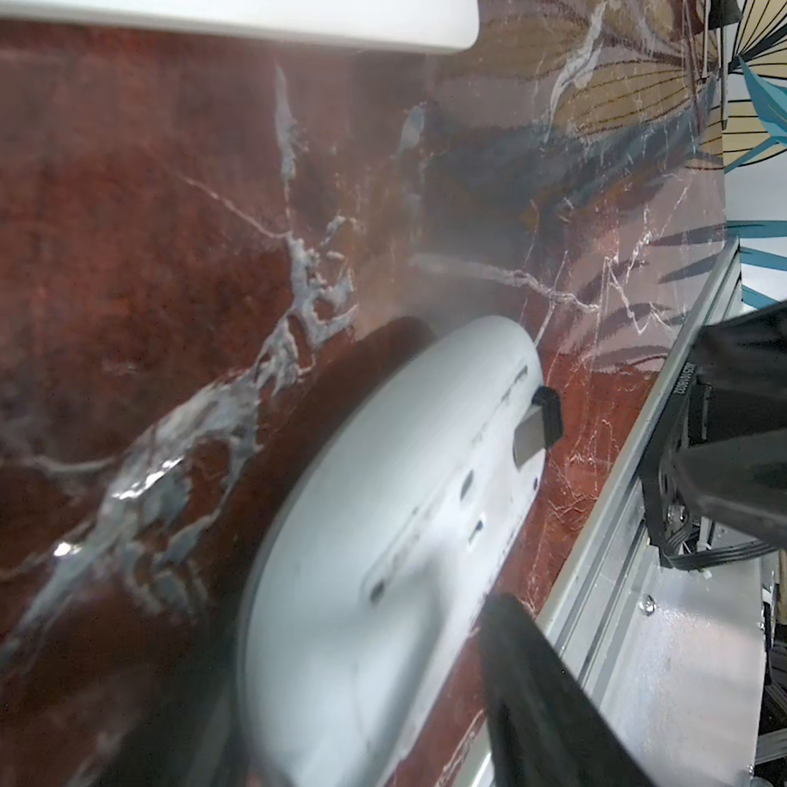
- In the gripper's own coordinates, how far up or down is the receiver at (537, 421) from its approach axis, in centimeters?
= up: 0.5
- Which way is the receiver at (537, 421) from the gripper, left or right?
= right
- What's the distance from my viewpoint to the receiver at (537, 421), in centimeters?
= 13.5
